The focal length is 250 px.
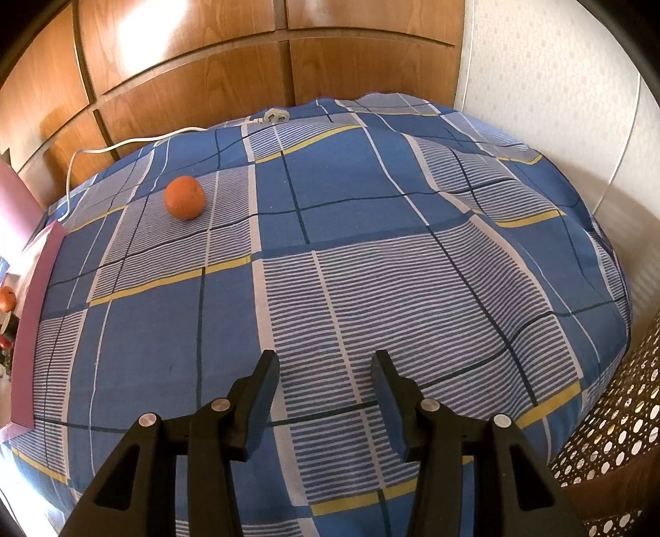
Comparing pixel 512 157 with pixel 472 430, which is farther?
pixel 512 157

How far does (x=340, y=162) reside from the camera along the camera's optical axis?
0.776 feet

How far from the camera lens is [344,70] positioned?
35.0 cm

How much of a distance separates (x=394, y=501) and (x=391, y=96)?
1.893ft

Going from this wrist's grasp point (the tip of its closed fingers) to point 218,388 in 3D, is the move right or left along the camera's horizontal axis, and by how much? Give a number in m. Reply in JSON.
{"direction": "left", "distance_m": 0.055}

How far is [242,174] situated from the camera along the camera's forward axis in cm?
24.1

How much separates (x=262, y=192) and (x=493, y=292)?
0.203 m

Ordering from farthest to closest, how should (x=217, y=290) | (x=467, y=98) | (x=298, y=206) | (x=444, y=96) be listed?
1. (x=444, y=96)
2. (x=467, y=98)
3. (x=298, y=206)
4. (x=217, y=290)

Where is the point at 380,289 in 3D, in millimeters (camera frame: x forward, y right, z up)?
(149, 33, -1)

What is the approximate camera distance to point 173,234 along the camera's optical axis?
19.5 cm

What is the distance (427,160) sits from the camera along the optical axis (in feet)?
0.708

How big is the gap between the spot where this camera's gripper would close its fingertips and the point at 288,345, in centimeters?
2.1

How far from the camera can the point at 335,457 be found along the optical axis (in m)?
0.094

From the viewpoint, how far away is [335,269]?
16.0 centimetres

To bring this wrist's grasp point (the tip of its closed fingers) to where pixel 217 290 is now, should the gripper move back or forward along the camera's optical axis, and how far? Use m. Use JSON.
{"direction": "forward", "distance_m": 0.025}

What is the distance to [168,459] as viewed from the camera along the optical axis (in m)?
0.056

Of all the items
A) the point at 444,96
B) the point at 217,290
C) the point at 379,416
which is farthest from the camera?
the point at 444,96

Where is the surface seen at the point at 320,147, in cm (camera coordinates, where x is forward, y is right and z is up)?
(24.2, -0.5, 15.0)

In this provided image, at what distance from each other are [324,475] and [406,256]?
140 millimetres

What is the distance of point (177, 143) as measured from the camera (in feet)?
0.960

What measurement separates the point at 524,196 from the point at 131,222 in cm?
41.5

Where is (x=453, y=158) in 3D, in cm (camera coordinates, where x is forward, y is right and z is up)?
(20.6, 12.9, 13.0)

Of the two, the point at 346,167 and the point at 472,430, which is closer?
the point at 472,430

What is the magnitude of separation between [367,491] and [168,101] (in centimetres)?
57.7

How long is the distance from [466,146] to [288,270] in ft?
1.070

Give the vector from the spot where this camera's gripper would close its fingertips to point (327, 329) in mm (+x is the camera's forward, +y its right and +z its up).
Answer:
(5, 1, 14)

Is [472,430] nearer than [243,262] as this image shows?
Yes
